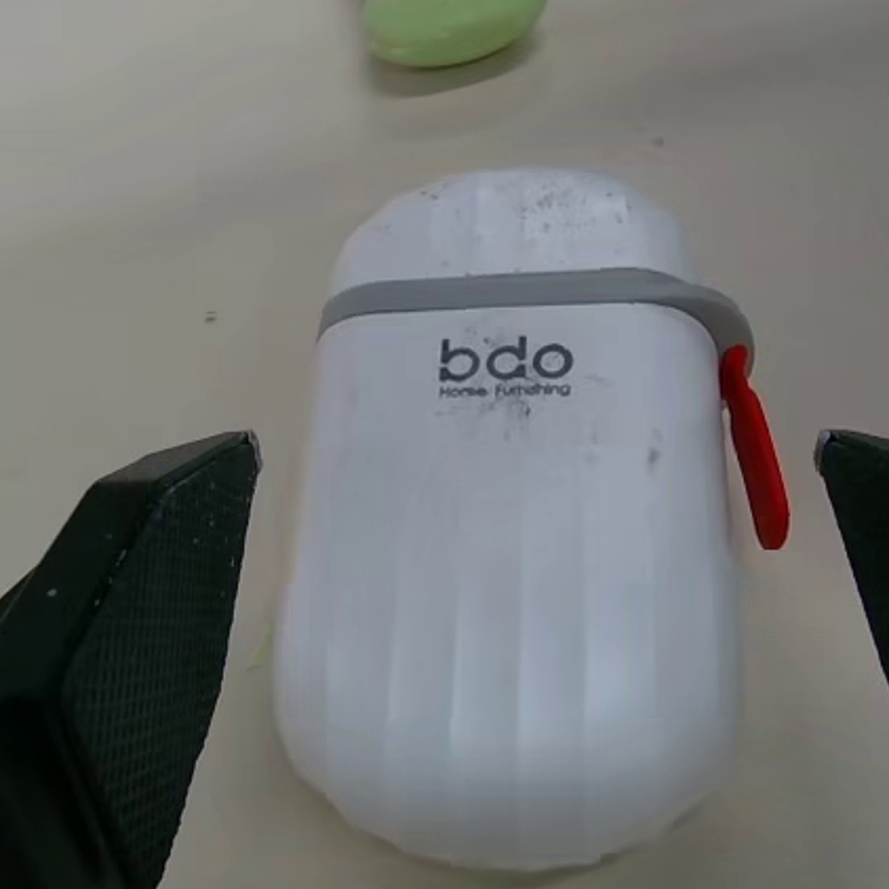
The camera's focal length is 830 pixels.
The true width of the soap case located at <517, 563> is 3 in.
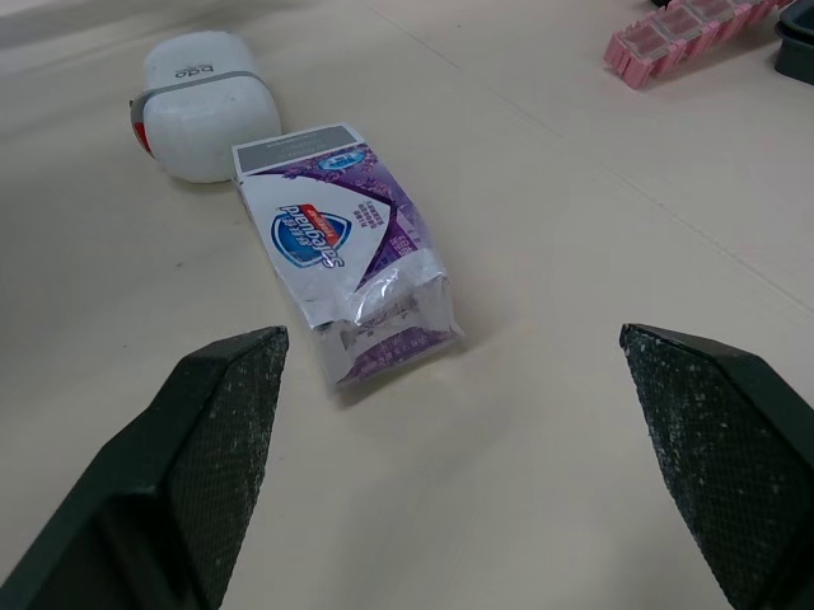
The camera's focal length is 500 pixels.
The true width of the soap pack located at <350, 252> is 2 in.
